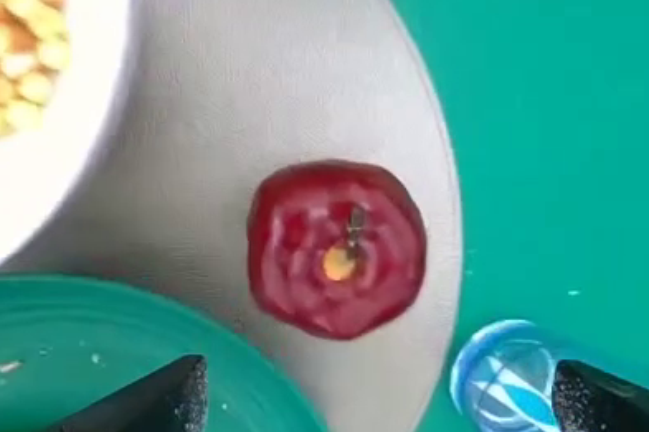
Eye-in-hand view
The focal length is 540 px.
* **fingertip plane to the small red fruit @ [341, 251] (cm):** 5.2
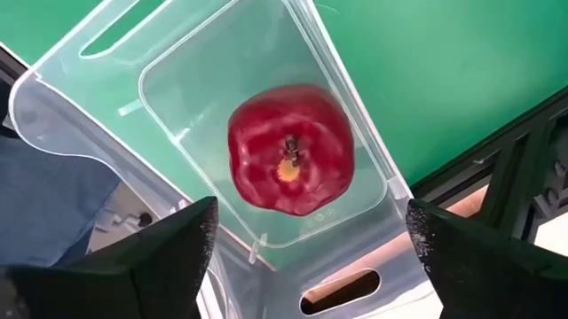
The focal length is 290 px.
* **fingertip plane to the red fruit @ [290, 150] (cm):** 2.6
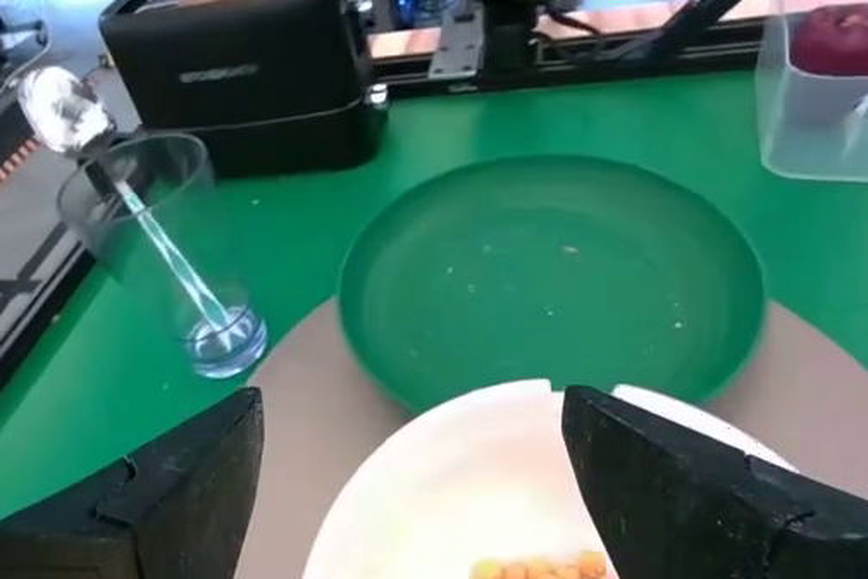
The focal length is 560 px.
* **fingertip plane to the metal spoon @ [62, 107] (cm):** 25.0
